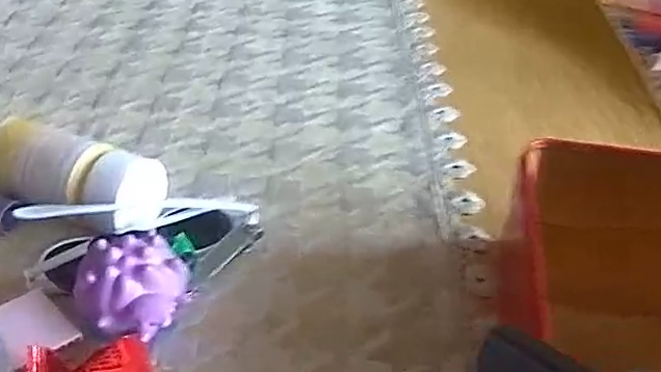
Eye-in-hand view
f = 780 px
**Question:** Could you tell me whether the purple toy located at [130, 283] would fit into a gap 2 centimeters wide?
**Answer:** no

